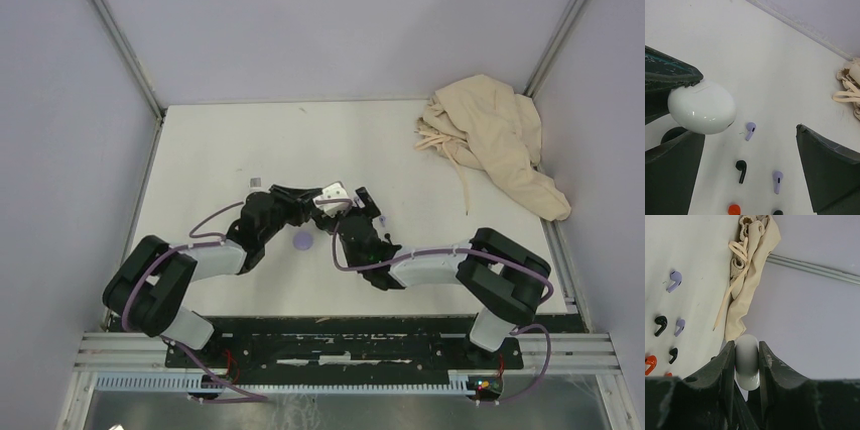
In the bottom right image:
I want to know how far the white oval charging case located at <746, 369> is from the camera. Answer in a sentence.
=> Seen from the camera, the white oval charging case located at <746, 369> lies at a depth of 5.3 inches.
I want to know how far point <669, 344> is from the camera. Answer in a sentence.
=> Seen from the camera, point <669, 344> lies at a depth of 11.9 inches.
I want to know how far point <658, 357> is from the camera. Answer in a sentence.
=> Seen from the camera, point <658, 357> lies at a depth of 11.0 inches.
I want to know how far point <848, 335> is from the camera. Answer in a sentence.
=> Seen from the camera, point <848, 335> lies at a depth of 30.1 inches.
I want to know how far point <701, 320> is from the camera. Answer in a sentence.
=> Seen from the camera, point <701, 320> lies at a depth of 16.7 inches.
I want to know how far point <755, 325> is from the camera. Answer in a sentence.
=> Seen from the camera, point <755, 325> lies at a depth of 31.2 inches.
